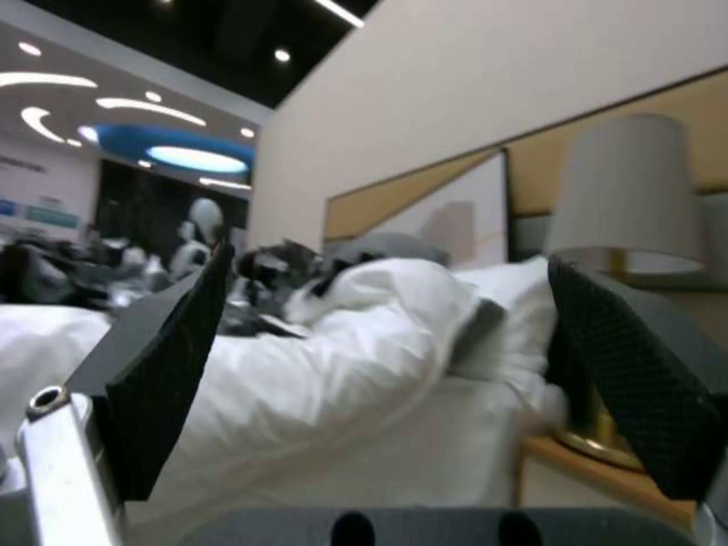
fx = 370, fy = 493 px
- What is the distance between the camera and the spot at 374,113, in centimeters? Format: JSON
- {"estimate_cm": 198.2}
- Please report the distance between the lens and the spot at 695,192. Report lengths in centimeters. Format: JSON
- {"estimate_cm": 74.5}
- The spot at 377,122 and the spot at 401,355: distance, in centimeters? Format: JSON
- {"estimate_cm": 147.7}
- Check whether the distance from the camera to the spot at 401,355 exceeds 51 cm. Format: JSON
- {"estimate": true}
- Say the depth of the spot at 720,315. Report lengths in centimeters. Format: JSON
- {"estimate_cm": 75.5}
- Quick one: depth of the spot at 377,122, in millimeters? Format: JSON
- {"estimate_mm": 1947}
